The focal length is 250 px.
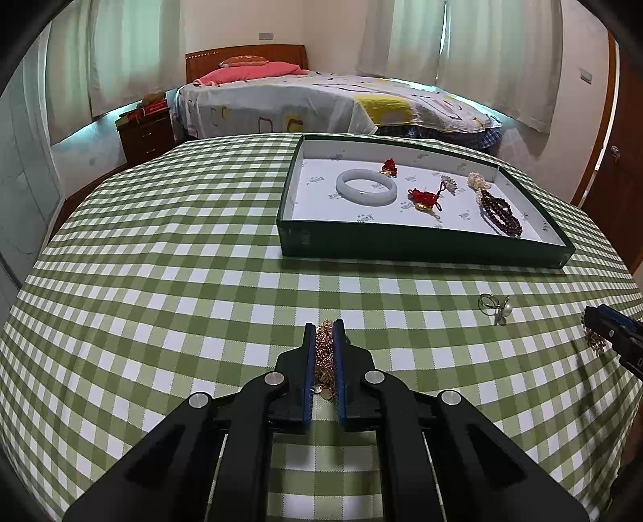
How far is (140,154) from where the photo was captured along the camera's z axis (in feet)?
4.540

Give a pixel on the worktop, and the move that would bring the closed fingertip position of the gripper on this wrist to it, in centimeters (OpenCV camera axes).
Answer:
(161, 281), offset (-13.1, -2.5, 3.6)

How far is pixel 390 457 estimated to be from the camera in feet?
0.150

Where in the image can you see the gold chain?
(324, 353)

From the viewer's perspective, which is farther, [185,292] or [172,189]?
[172,189]

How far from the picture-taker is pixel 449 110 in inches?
35.23

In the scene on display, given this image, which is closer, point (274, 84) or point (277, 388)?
point (277, 388)

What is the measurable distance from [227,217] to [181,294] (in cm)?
9.6

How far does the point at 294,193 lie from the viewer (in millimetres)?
239

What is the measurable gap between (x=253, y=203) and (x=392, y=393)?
0.738 feet

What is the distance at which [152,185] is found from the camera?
0.284 metres

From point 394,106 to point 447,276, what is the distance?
58.0 cm

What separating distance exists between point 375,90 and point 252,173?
699 mm

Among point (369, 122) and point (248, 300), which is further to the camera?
point (369, 122)

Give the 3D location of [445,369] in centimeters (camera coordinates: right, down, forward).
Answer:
(7.4, 6.2, 13.0)

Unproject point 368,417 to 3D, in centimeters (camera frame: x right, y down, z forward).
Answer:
(1.3, 4.5, 6.4)

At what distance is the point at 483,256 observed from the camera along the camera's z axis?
187 millimetres

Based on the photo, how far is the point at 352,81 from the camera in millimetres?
1005

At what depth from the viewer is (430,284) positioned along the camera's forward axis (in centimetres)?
17.7

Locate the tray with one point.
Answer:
(422, 251)
